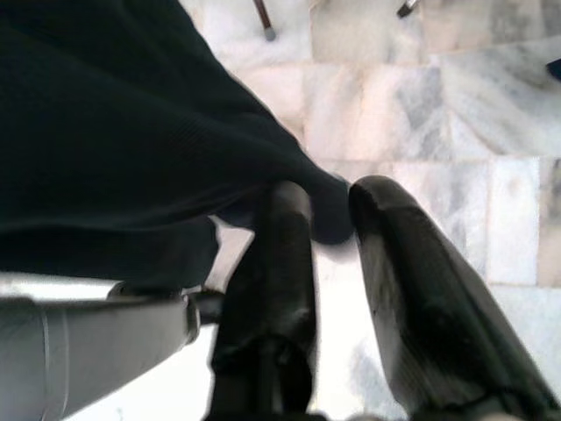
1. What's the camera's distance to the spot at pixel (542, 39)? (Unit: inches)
About 36.7 in.
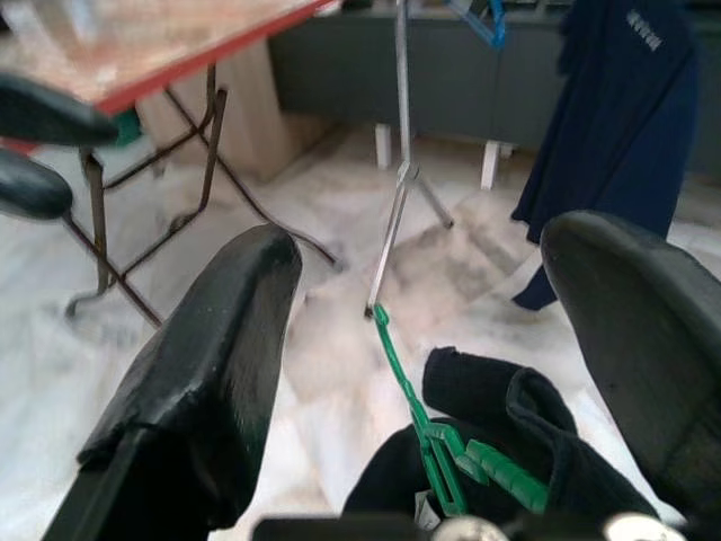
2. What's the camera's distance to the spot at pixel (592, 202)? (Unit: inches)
About 31.7 in.
